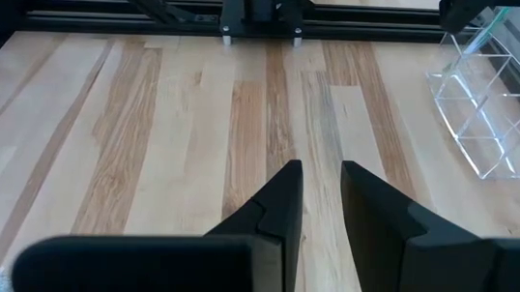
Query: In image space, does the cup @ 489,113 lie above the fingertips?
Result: Yes.
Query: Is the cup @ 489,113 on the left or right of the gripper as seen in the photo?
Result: The cup @ 489,113? right.
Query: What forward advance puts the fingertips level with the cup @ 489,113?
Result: Close to 30.3 cm.
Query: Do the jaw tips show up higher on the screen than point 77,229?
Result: Yes.
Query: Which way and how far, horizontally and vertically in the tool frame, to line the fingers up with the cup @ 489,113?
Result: Move 25.5 cm right and 8.6 cm down.
